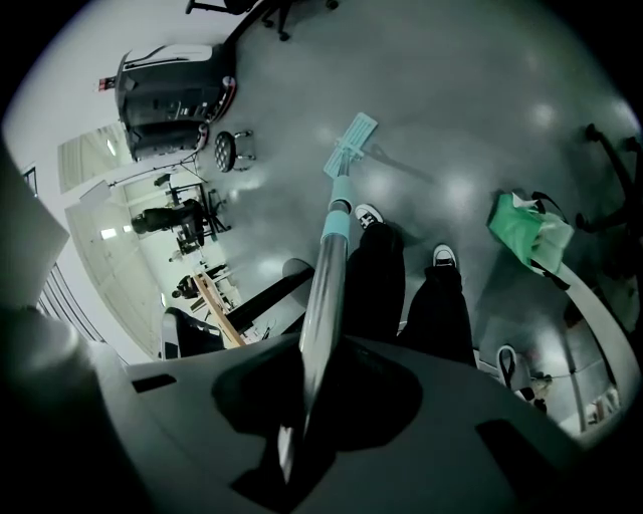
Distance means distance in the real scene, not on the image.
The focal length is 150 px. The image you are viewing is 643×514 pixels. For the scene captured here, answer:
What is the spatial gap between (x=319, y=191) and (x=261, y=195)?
0.625 metres

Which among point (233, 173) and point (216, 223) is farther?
point (216, 223)

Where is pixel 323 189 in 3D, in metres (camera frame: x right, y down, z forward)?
(0.010, -0.406, 0.845)

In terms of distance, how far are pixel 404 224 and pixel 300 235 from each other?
719mm

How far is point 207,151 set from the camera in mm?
1525

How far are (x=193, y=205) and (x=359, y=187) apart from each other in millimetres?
1920

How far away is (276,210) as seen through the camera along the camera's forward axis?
116.5 centimetres

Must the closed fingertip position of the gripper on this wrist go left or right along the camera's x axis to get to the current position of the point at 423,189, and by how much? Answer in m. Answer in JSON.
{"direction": "right", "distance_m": 0.449}

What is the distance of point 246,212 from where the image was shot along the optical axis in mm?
1472

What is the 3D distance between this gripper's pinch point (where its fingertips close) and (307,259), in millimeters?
1090

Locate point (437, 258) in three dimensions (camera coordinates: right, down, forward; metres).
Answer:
(0.517, 0.002, 0.577)

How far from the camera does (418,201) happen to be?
0.583m

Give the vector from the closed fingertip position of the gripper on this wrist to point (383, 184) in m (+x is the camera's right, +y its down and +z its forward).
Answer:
(0.300, -0.403, 0.538)

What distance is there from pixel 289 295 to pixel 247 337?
455.0cm

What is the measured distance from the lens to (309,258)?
117.1 cm

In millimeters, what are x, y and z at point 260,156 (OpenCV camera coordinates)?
(-477, -806, 1015)

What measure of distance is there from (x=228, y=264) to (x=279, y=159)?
2510 millimetres

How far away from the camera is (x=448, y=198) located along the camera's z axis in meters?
0.500

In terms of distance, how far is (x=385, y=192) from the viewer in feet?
2.148

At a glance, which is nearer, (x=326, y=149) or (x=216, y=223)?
(x=326, y=149)

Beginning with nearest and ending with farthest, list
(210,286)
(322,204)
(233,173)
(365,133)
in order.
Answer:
(365,133) < (322,204) < (233,173) < (210,286)

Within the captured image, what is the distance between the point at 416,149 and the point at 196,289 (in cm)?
467.1

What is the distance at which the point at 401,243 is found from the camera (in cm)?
69.0

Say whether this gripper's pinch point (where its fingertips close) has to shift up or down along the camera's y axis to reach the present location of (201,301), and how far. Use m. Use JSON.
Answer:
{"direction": "down", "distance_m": 2.075}

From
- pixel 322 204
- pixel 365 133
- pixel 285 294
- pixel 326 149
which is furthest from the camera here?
pixel 285 294

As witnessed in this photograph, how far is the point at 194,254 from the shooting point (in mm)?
5491

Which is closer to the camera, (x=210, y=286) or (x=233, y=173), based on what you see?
(x=233, y=173)
